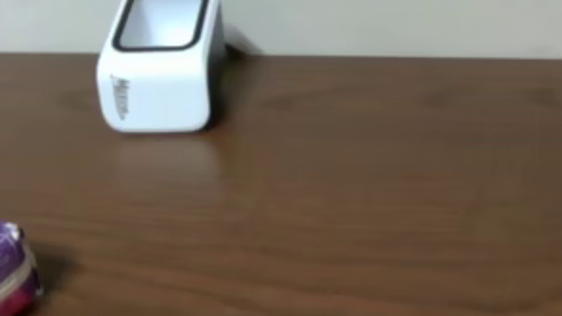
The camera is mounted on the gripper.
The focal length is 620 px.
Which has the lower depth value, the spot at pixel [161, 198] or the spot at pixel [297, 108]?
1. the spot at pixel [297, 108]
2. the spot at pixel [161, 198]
2
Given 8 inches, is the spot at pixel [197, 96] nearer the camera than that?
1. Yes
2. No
2
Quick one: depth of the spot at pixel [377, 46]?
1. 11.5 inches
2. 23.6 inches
2
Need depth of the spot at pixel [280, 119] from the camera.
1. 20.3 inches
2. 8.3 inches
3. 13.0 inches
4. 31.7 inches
1
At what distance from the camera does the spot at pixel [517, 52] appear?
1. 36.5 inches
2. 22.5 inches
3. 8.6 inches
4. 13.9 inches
2
